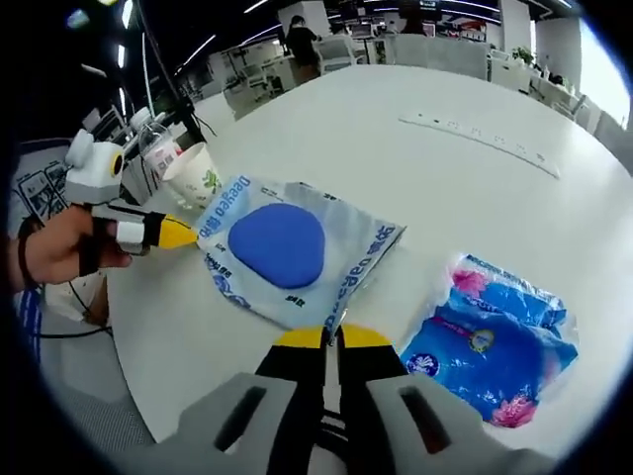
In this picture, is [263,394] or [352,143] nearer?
[263,394]

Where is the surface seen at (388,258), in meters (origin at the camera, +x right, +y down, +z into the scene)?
(0.051, 0.022, 0.164)

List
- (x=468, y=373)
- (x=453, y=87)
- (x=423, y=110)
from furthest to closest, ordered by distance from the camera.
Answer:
(x=453, y=87) > (x=423, y=110) > (x=468, y=373)

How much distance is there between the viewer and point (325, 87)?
535mm

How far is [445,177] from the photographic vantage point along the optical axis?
0.204 metres

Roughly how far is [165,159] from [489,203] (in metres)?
0.404

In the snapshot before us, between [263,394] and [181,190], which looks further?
[181,190]

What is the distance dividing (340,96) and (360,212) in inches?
16.37

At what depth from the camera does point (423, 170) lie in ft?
0.714

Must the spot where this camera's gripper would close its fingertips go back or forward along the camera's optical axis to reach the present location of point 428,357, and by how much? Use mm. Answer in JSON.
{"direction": "back", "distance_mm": 21}

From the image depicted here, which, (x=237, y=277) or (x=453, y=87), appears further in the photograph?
(x=453, y=87)

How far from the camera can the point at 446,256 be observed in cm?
15.2

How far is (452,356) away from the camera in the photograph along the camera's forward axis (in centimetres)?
10.0

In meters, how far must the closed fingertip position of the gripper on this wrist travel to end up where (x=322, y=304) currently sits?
0.021

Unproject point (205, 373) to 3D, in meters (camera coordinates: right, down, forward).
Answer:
(-0.106, 0.125, 0.130)

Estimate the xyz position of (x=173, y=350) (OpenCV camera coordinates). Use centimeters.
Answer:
(-15.6, 12.2, 14.6)

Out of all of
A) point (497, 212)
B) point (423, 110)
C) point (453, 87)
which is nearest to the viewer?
point (497, 212)

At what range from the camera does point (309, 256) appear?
0.169 m

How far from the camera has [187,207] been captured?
28.4 centimetres

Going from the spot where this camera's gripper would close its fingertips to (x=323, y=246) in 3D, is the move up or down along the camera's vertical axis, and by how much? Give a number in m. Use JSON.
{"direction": "up", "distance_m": 0.043}

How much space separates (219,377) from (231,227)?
15.5 centimetres

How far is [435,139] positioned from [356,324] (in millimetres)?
271

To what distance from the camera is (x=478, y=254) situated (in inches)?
5.66

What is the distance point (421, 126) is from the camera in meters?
0.284

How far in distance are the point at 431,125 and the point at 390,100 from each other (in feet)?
0.498

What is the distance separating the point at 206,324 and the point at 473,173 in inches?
13.06

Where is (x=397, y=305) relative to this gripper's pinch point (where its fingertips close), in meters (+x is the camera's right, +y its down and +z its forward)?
(0.040, -0.002, 0.012)
